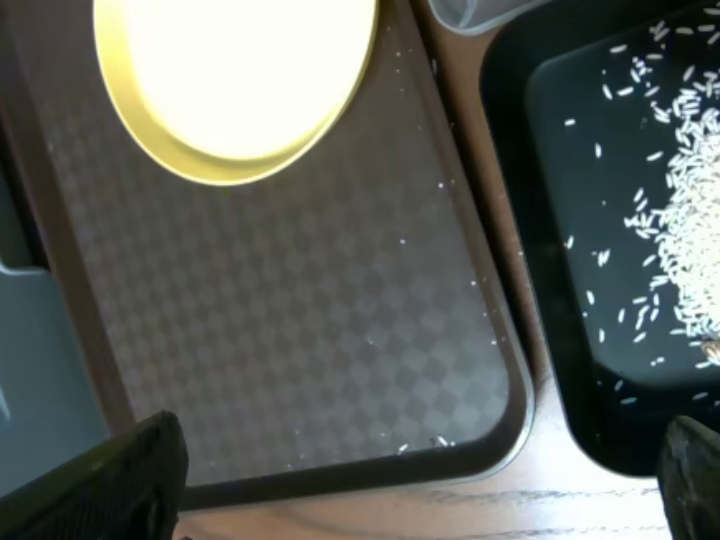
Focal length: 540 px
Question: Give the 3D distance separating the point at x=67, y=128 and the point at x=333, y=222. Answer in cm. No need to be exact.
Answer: 22 cm

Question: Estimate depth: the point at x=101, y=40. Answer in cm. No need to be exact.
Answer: 33 cm

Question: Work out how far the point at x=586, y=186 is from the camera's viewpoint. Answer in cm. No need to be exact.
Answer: 23 cm

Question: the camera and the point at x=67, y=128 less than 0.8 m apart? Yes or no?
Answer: Yes

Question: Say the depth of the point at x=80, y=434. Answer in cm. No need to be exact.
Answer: 40 cm

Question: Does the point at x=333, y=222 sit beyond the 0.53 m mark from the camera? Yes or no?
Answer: No

